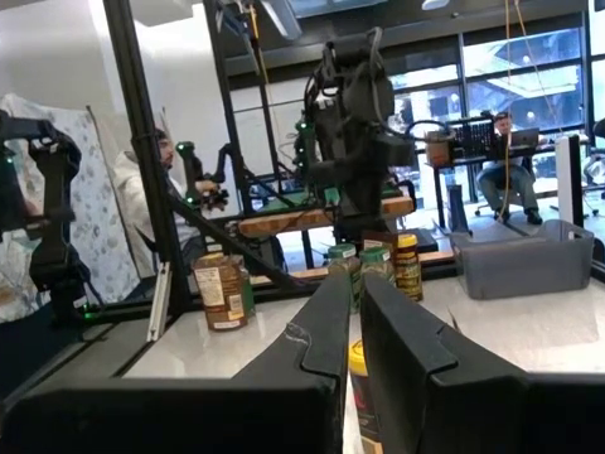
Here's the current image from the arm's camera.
(1) What is the Euclidean distance between the spot at column 388, row 428 and the spot at column 421, row 368?
A. 2.6cm
B. 5.4cm
Solution: A
(2) distance from camera to the spot at column 421, row 368?
A. 6.2cm
B. 11.6cm
Solution: A
(3) Could you work out the distance between the spot at column 449, row 146 and the spot at column 13, row 304?
A. 218.0cm
B. 406.0cm
C. 756.2cm
Solution: B
